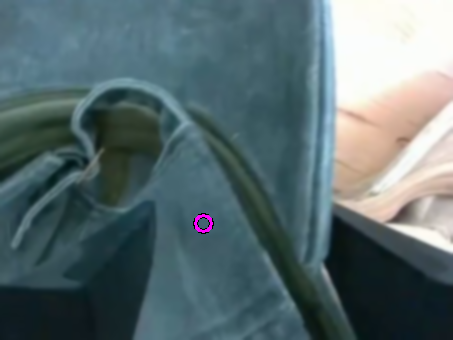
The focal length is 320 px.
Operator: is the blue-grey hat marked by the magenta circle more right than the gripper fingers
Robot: no
